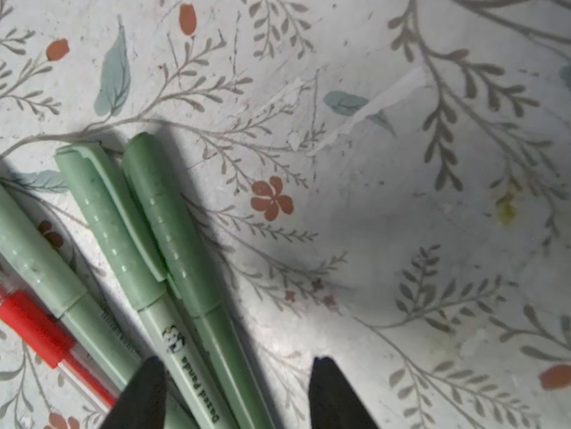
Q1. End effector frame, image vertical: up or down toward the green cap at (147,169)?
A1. up

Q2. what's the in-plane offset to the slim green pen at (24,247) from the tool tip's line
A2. 77 mm to the left, then 2 mm up

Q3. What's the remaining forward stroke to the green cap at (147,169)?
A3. 46 mm

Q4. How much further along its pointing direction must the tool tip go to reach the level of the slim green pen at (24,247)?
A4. 45 mm

